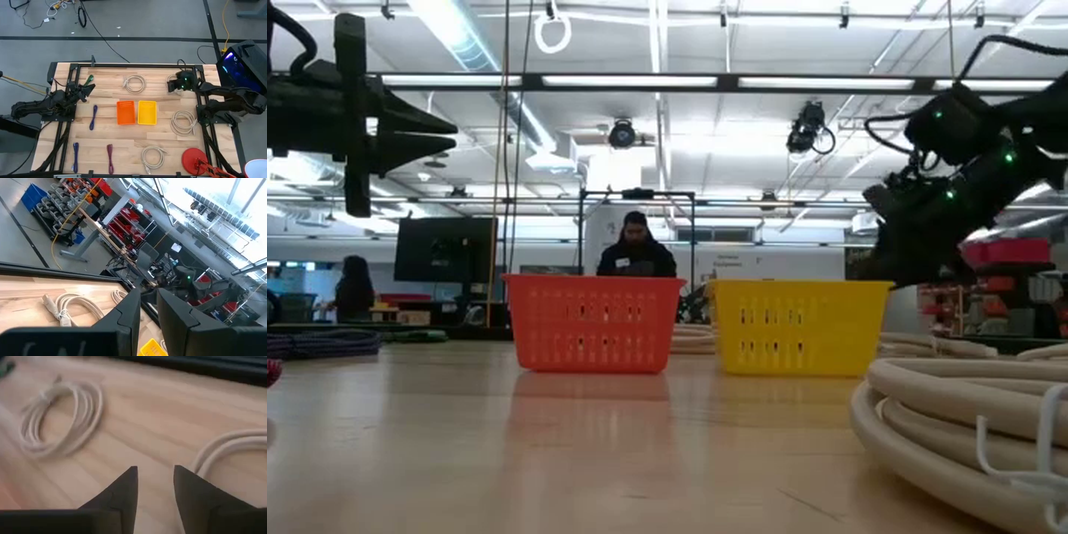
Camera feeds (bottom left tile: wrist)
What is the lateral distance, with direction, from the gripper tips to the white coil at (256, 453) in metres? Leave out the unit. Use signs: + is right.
0.104
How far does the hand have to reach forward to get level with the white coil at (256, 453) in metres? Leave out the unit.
0.062
